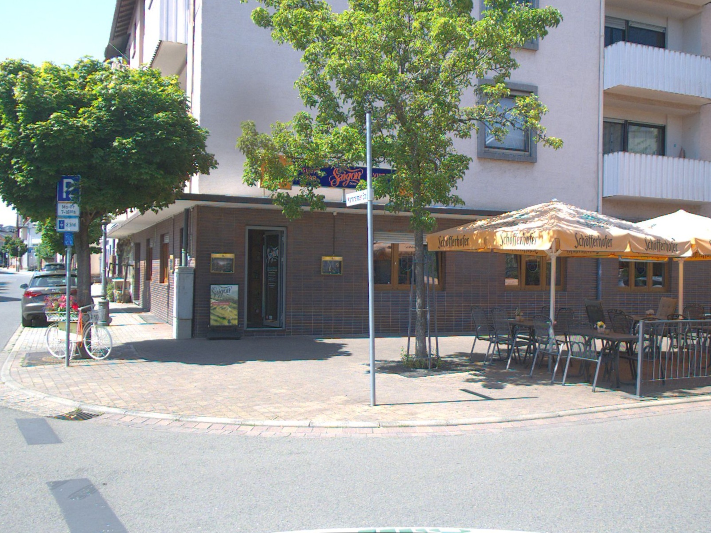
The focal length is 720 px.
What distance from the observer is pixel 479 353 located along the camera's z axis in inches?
544

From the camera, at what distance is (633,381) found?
10.8m

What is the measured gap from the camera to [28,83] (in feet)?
36.8

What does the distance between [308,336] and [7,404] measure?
25.1 ft

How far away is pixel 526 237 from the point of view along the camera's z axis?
1020cm

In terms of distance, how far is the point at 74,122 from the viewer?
11422 mm

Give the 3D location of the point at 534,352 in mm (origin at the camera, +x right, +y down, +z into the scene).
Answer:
(3098, 1410, 12339)

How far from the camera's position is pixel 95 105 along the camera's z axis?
1193 centimetres

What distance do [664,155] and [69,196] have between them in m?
17.0

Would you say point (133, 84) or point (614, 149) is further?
point (614, 149)

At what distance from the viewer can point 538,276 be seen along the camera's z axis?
66.8 feet

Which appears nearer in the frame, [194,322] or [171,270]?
[194,322]

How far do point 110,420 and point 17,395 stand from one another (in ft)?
7.44

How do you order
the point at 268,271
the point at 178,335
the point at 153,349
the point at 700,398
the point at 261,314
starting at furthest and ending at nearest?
the point at 261,314 → the point at 268,271 → the point at 178,335 → the point at 153,349 → the point at 700,398

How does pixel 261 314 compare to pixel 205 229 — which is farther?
pixel 261 314

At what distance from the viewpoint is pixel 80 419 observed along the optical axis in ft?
27.9

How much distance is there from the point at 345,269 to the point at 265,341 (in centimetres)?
280

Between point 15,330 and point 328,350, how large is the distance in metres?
9.84

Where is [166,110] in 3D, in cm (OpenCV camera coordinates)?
(-321, -253, 1228)

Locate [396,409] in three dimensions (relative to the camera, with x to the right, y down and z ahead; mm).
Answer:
(504, 1661, 8747)

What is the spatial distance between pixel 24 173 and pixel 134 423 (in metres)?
5.78

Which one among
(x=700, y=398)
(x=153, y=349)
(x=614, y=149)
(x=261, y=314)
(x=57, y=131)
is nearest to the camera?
(x=700, y=398)

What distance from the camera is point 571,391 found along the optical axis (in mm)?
9943
